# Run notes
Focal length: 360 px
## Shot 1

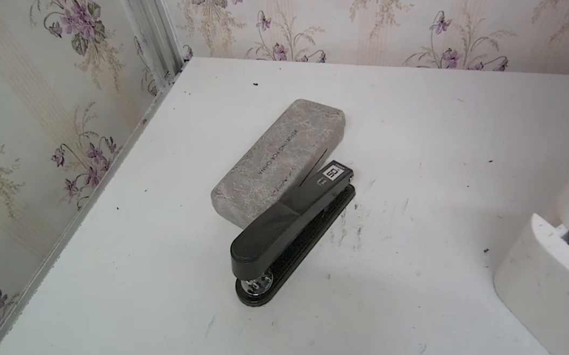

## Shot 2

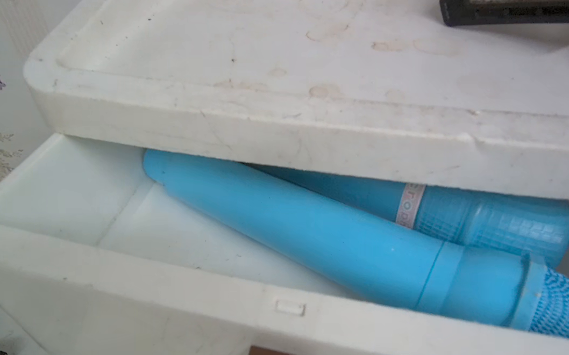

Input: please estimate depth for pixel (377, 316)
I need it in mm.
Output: 99 mm.
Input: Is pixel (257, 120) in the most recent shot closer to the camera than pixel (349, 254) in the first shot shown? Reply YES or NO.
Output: YES.
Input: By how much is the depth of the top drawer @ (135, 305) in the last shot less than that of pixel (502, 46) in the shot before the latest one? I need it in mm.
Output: 352 mm.
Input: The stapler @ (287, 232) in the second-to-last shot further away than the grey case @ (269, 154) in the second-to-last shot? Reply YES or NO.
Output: NO.
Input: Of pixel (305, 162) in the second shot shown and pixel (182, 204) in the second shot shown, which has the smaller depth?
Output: Pixel (305, 162) in the second shot shown.
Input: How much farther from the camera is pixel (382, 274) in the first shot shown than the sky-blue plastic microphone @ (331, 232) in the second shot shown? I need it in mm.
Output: 154 mm.
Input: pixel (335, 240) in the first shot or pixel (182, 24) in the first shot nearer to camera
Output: Pixel (335, 240) in the first shot.
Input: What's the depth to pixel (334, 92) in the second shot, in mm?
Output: 170 mm.
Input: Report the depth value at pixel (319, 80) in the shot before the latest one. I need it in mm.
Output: 494 mm.
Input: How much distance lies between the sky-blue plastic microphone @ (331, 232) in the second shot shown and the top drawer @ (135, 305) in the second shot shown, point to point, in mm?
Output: 80 mm.
